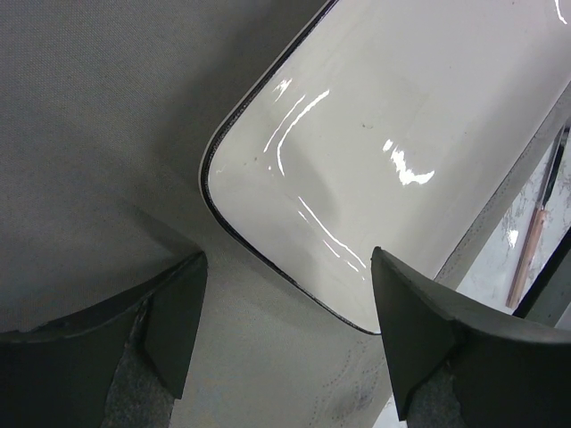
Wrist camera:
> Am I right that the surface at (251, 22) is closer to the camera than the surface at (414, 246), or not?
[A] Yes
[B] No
[A]
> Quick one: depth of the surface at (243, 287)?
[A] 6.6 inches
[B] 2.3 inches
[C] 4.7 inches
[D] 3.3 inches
[A]
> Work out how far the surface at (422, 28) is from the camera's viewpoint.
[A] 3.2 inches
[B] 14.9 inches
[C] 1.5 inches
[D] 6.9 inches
[D]
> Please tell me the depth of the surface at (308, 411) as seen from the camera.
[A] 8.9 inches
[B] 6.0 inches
[A]
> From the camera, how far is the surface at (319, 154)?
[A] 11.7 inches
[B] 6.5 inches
[B]
